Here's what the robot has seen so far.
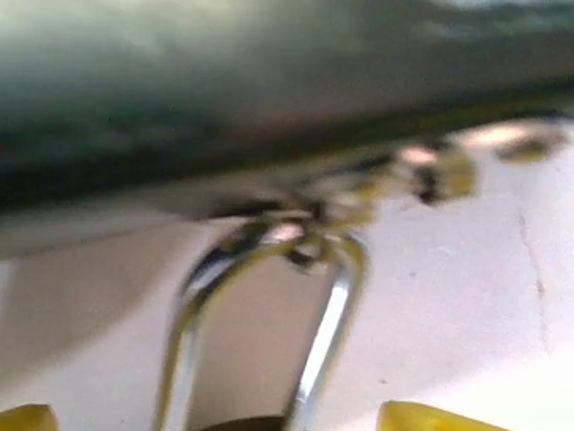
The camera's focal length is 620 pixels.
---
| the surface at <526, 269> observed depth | 15.9 cm |
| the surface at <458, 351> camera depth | 14.5 cm |
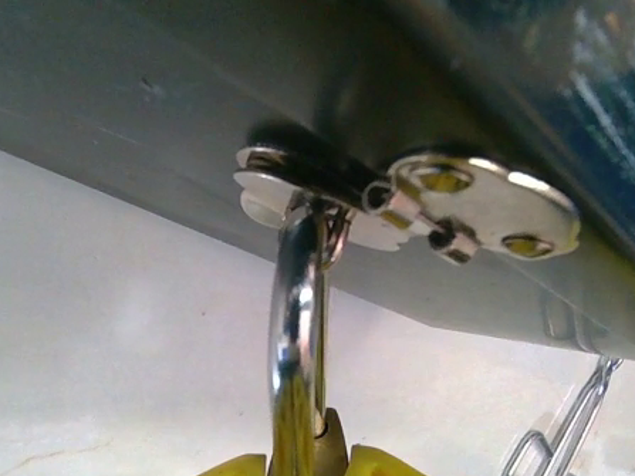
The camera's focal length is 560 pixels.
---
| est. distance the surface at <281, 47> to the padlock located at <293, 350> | 3.4 cm |
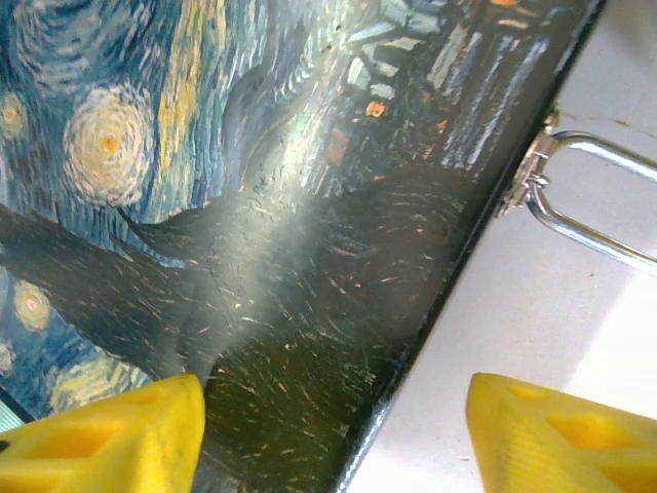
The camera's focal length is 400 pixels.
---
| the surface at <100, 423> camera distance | 7.2 cm |
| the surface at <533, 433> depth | 6.5 cm |
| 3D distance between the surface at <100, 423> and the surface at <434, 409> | 12.4 cm |
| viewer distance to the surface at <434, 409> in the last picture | 15.8 cm |
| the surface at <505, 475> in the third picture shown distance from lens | 7.5 cm |
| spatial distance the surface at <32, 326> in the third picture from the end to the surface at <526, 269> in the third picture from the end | 11.7 cm |
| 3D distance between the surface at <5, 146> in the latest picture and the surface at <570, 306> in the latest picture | 18.6 cm |
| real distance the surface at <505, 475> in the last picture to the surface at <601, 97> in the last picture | 12.5 cm |
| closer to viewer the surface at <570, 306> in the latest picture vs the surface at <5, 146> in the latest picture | the surface at <5, 146> in the latest picture |
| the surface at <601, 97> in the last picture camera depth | 13.4 cm |
